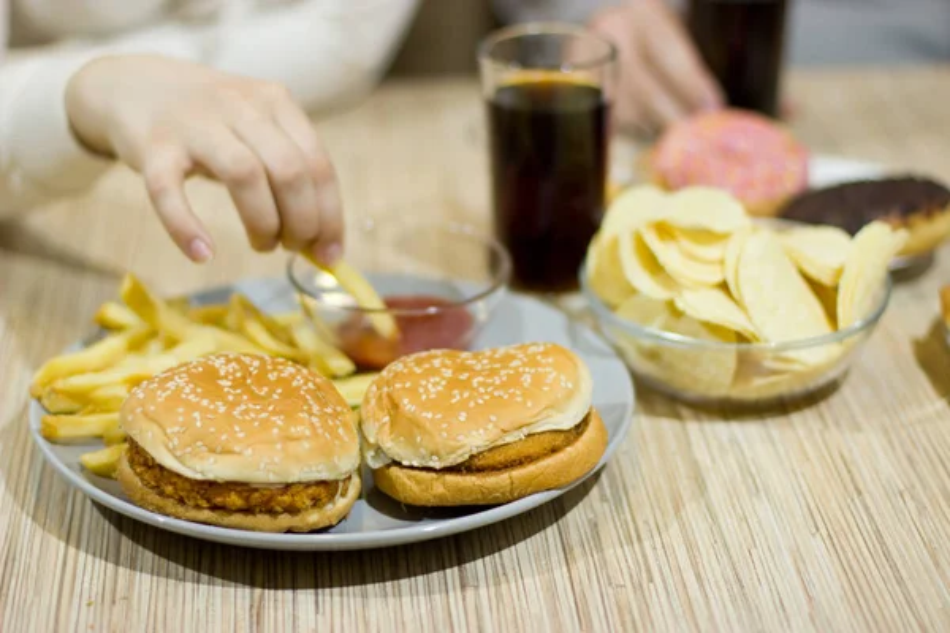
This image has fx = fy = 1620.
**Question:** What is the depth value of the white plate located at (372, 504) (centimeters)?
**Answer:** 71.6

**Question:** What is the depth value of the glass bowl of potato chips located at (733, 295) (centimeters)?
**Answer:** 78.4

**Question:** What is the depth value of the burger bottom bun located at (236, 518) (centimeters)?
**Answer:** 67.7

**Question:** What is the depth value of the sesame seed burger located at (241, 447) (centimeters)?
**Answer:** 66.8

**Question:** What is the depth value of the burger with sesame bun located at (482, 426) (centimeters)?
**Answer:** 68.9

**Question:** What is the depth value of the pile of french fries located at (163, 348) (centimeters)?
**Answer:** 80.0

